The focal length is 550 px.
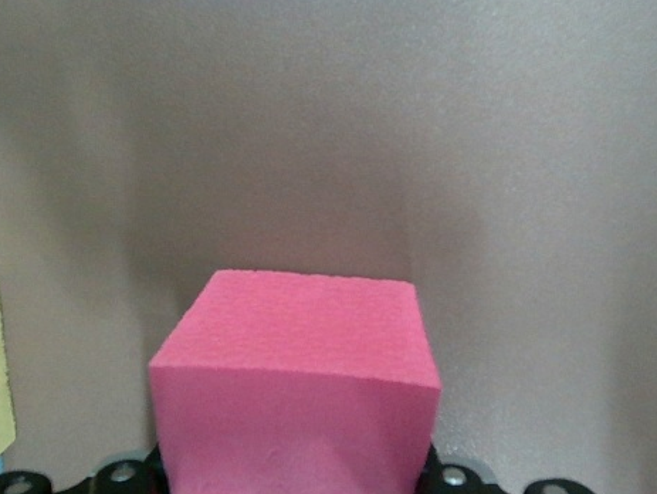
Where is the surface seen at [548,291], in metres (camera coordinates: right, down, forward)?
(0.066, 0.013, 0.164)

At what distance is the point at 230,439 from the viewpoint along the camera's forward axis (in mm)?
114

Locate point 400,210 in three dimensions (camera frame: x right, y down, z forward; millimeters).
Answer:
(21, -11, 161)

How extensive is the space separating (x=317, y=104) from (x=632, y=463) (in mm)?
151

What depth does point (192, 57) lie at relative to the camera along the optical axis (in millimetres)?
154

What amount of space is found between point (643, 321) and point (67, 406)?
0.611 ft

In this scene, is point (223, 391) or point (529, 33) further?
point (529, 33)

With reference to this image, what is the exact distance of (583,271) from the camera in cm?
16.1

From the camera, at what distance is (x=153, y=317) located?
17.5 centimetres

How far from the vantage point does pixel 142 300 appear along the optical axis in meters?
0.174

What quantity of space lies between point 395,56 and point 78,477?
0.572 ft

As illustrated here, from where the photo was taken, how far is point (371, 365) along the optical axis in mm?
112

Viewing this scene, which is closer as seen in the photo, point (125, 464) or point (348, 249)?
point (125, 464)

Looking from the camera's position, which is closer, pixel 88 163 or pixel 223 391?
pixel 223 391

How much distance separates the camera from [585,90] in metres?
0.149

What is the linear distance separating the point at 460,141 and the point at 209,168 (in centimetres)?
7.3

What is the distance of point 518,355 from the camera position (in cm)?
16.9
